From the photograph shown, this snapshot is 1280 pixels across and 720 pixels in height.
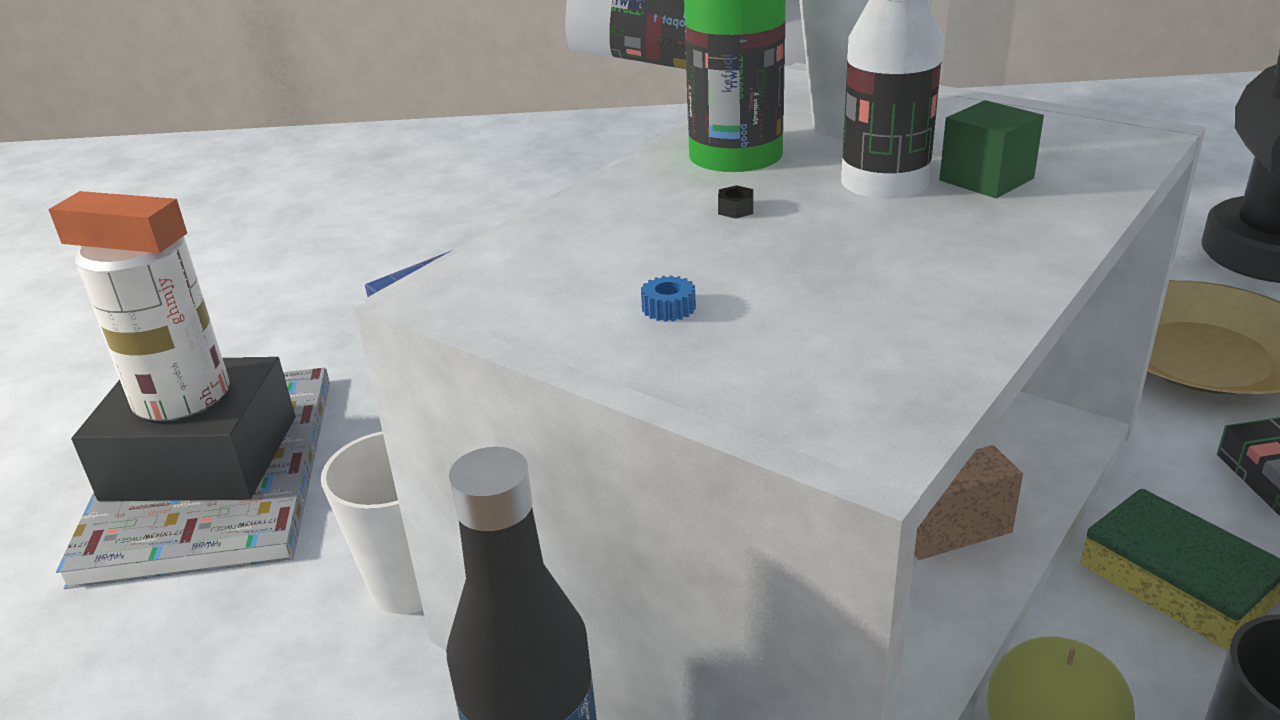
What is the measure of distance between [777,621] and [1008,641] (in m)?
0.24

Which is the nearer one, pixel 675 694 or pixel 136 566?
pixel 675 694

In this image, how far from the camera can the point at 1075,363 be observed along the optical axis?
76.4cm

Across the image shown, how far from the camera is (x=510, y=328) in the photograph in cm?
49.6

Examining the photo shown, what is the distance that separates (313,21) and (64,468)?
8.041 feet

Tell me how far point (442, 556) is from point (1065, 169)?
1.358ft

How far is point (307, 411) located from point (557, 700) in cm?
46.0

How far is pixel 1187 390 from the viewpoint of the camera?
817mm

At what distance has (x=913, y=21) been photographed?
0.55 meters

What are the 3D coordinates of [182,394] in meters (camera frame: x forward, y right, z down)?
(0.716, -0.306, 0.023)

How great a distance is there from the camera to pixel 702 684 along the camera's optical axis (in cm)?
49.0

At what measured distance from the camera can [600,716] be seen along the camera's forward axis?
56.1 cm

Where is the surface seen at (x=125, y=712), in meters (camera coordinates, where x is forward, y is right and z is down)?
(0.610, -0.293, 0.201)

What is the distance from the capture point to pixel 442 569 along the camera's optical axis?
1.938ft

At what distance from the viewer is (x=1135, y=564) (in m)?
0.63

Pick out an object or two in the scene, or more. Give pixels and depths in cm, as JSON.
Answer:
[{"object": "nut", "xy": [735, 201], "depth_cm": 57.6}, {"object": "box", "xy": [972, 505], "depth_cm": 64.7}]

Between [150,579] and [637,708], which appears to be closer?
[637,708]

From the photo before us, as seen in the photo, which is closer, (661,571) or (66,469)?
(661,571)
